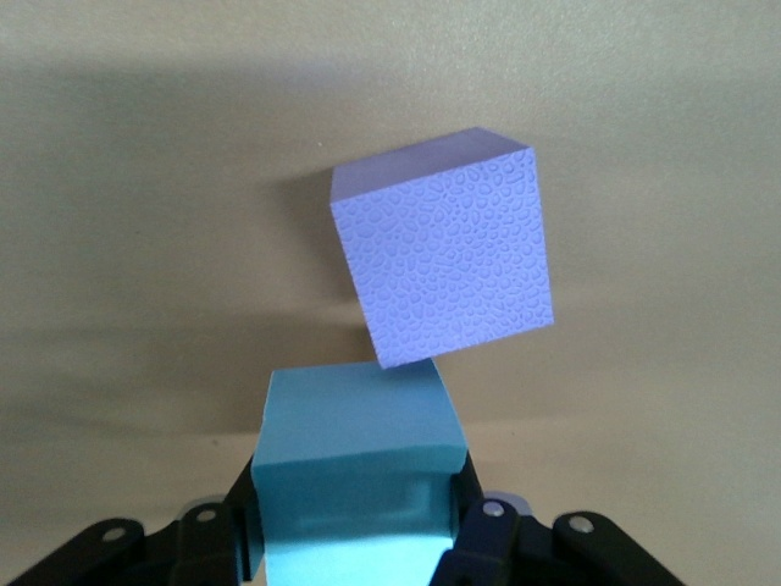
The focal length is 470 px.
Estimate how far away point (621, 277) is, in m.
0.218
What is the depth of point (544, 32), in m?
0.171
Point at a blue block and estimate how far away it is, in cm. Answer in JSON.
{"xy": [353, 434], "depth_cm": 14.1}
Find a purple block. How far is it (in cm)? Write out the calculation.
Pixel: (447, 261)
Edges: (350, 271), (541, 218)
Apparent size = sqrt((541 - 350)^2 + (271 - 218)^2) = 198 px
Actual size: about 5.7 cm
Distance from the camera = focal length * actual size / apparent size = 470 * 5.7 / 198 = 13.5 cm
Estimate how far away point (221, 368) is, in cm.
22.2
